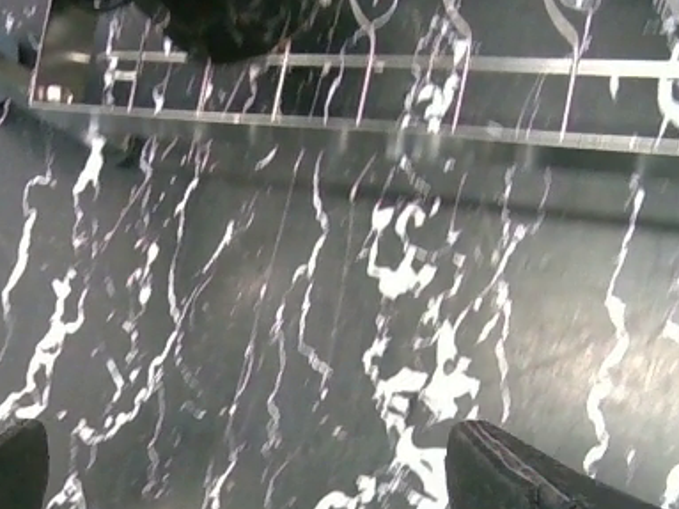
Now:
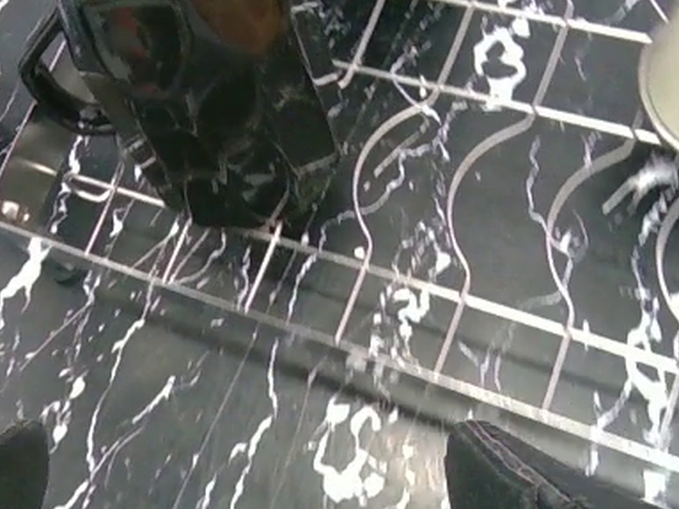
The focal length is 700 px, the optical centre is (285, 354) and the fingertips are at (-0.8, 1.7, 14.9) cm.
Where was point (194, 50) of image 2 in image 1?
out of view
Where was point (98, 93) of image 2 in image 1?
out of view
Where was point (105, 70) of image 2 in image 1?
out of view
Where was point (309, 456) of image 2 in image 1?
[362, 264]
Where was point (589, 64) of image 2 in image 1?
out of view
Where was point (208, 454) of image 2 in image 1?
[273, 284]
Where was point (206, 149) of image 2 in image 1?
out of view
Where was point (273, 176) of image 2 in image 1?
[281, 10]
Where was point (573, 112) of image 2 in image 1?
out of view
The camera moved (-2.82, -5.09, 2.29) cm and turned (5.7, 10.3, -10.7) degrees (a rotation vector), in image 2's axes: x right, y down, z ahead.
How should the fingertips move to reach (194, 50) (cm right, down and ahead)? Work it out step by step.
Match in image 1: out of view, so can't triangulate
Depth by eye ≈ 19.3 cm
Right of the camera = (x − centre x) × depth / focal length = (194 − 285) × 19.3 / 700 = -2.5 cm
Down from the camera = (y − centre y) × depth / focal length = (50 − 354) × 19.3 / 700 = -8.4 cm
From the fingertips = (right, down, depth) − fingertips = (-2.5, -8.4, 19.3) − (-0.8, 1.7, 14.9) = (-1.7, -10.1, 4.4) cm
Between the fingers? no
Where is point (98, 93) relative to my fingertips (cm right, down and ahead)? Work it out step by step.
Match in image 1: out of view, so can't triangulate
Depth by eye ≈ 21.6 cm
Right of the camera = (x − centre x) × depth / focal length = (98 − 285) × 21.6 / 700 = -5.8 cm
Down from the camera = (y − centre y) × depth / focal length = (93 − 354) × 21.6 / 700 = -8.1 cm
From the fingertips = (right, down, depth) − fingertips = (-5.8, -8.1, 21.6) − (-0.8, 1.7, 14.9) = (-5.0, -9.8, 6.7) cm
Between the fingers? no
